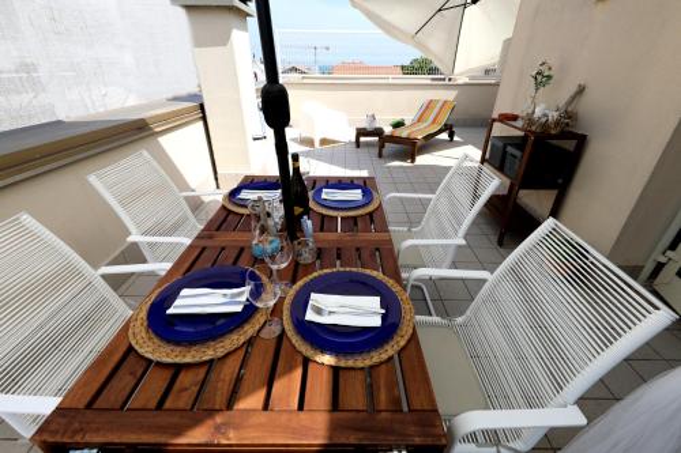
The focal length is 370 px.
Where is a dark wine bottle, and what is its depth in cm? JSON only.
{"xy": [298, 192], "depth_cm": 140.4}
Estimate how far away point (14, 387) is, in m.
0.982
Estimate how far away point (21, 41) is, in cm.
167.1
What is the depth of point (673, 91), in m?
1.635
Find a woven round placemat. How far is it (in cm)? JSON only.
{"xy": [187, 350], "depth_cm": 87.0}
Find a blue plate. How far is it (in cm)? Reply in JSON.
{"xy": [198, 321], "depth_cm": 93.3}
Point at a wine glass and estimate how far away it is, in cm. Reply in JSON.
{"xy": [264, 297], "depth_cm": 95.5}
